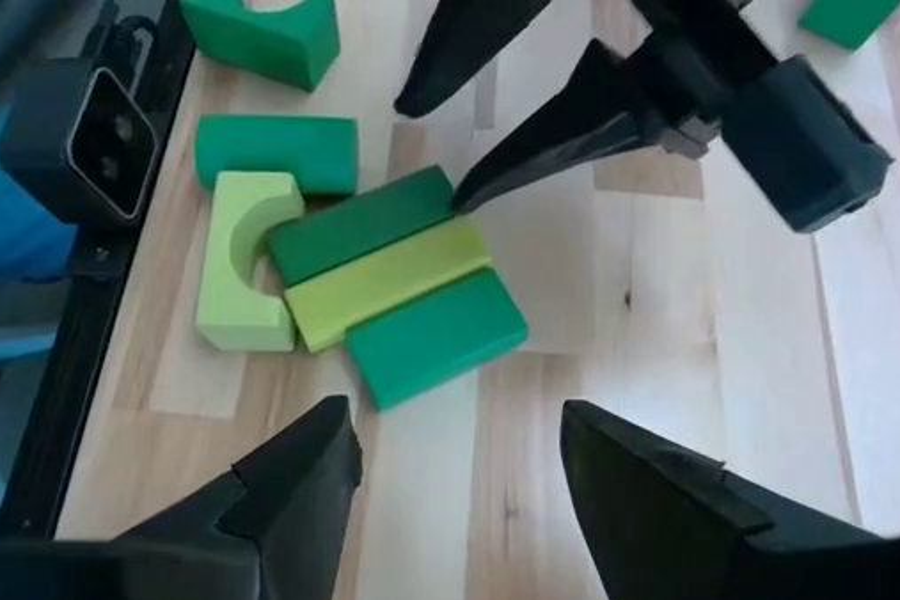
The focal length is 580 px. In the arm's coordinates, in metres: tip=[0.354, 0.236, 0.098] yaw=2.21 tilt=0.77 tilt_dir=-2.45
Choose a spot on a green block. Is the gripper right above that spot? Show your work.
Green block: pixel (458, 327)
Spot straight below the gripper: (451, 489)
Gap right in the picture ≈ 0.004 m
Gap up in the picture ≈ 0.053 m
Picture right, in the arm's axes = (cos(yaw), sin(yaw)) = (cos(2.21), sin(2.21)) = (-0.597, 0.803)
Picture up, in the arm's axes = (-sin(yaw), cos(yaw)) = (-0.803, -0.597)
Move = gap right * picture right + gap up * picture up = 0.004 * (-0.597, 0.803) + 0.053 * (-0.803, -0.597) = (-0.045, -0.028) m
Target = tip + move = (0.354, 0.236) + (-0.045, -0.028) = (0.309, 0.208) m
Distance to move = sqrt((-0.045)^2 + (-0.028)^2) = 0.053 m
Lined up (within 0.02 m)? 0.053 >= 0.02, so no
